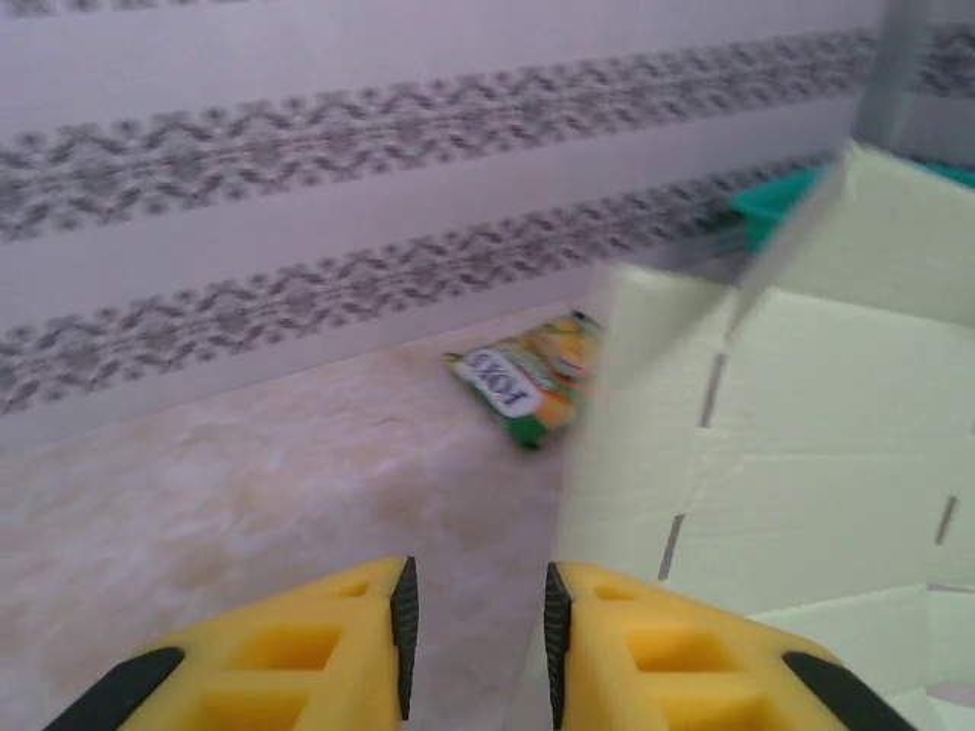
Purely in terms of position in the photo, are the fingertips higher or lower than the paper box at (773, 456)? In the photo, the fingertips appear lower than the paper box at (773, 456).
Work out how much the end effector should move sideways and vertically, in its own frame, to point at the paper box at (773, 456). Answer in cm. Move 8.9 cm right and 3.2 cm down.
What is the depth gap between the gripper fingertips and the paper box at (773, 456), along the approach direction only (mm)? Estimated 84 mm.
